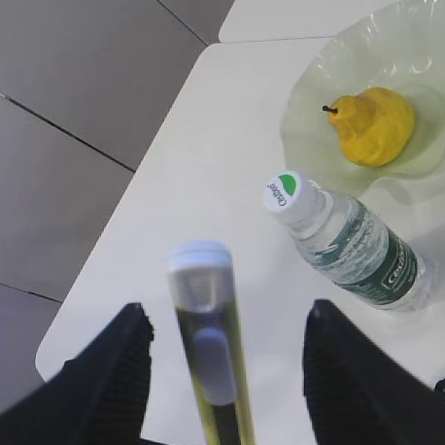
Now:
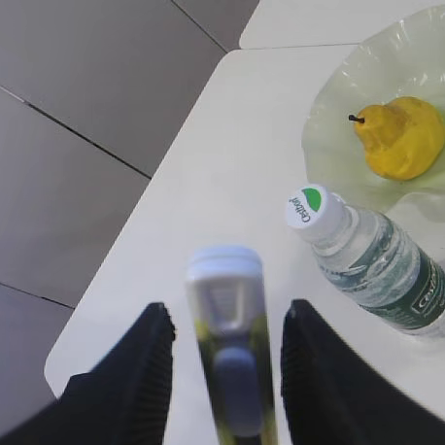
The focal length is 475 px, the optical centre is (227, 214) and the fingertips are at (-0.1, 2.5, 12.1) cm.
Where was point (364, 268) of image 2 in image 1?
[337, 247]
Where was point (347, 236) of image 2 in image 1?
[322, 219]
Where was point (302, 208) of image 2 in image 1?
[279, 193]
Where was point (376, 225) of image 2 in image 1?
[349, 209]
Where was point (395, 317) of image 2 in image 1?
[367, 292]
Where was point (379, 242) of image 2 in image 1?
[351, 224]
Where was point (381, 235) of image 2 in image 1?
[353, 217]
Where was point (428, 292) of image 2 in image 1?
[397, 269]
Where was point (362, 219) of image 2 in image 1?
[336, 203]
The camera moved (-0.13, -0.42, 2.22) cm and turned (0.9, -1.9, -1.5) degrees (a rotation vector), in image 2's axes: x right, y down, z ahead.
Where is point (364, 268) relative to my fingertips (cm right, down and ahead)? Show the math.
In image 1: (337, 247)
Lens distortion: small
Corrected for the turn = (337, 247) rotated by (-0.9, 1.9, 1.5) degrees = (353, 258)
Disparity in x = 353 - 364 = -11 px
Pixels from centre = 353 - 227 = 126 px
Depth = (focal length · move right - pixels from centre · move ahead) / disparity = (475 · (-0.13) - 126 · 2.22) / (-11) = (-61.75 - 279.72) / (-11) = -341.47 / (-11) = 31.0 cm
Right of the camera = (x - centre x) · depth / focal length = (364 - 227) · 31.0 / 475 = 8.9 cm
Down from the camera = (y - centre y) · depth / focal length = (268 - 214) · 31.0 / 475 = 3.5 cm
From the fingertips = (right, down, depth) - fingertips = (8.9, 3.5, 31.0) - (-0.1, 2.5, 12.1) = (9.0, 1.0, 18.9) cm
Would the fingertips close on that exact spot? no
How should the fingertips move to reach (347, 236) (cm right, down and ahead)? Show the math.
In image 1: (322, 219)
Lens distortion: small
Corrected for the turn = (322, 219) rotated by (-0.9, 1.9, 1.5) degrees = (338, 229)
Disparity in x = 338 - 347 = -9 px, too small to triangulate
Estimated depth ≈ 29.1 cm
Right of the camera = (x - centre x) · depth / focal length = (347 - 227) · 29.1 / 475 = 7.4 cm
Down from the camera = (y - centre y) · depth / focal length = (236 - 214) · 29.1 / 475 = 1.3 cm
From the fingertips = (right, down, depth) - fingertips = (7.4, 1.3, 29.1) - (-0.1, 2.5, 12.1) = (7.5, -1.2, 17.0) cm
Would the fingertips close on that exact spot? no
